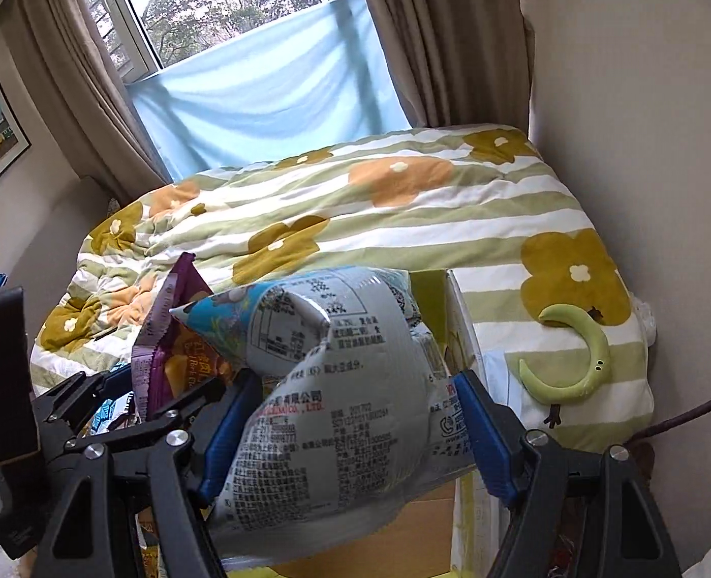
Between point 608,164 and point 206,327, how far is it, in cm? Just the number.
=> 97.3
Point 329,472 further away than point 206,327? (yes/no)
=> no
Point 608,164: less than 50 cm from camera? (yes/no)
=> no
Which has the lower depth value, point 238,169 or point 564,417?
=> point 564,417
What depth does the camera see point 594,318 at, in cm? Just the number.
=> 46.7
